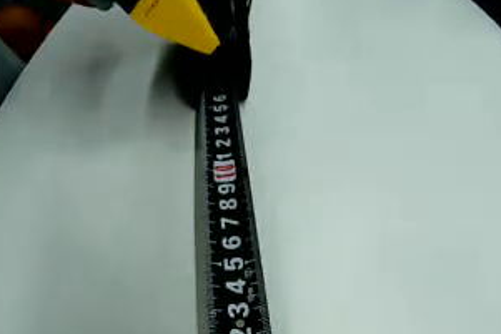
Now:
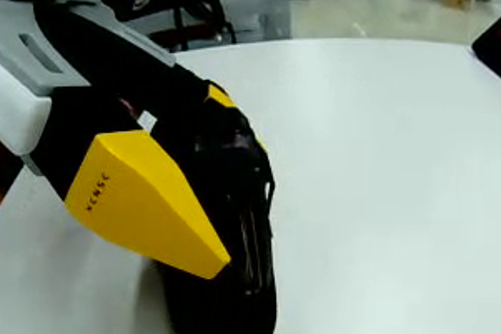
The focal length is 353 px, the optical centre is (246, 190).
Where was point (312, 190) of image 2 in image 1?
[283, 34]
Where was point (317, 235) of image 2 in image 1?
[285, 57]
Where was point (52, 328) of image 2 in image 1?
[83, 122]
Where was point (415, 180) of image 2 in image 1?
[363, 34]
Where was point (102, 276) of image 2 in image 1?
[124, 86]
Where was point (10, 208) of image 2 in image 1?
[40, 62]
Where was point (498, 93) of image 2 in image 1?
out of view
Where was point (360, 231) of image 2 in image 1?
[317, 57]
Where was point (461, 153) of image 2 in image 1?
[405, 25]
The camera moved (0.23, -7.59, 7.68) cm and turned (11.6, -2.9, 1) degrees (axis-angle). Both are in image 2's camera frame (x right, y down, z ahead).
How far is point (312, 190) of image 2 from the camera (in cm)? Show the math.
Same point in image 1: (283, 34)
Lens distortion: too large to triangulate
Depth ~ 22.5 cm
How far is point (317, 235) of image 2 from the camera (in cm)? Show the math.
Same point in image 1: (285, 57)
Lens distortion: too large to triangulate
Depth ~ 19.8 cm
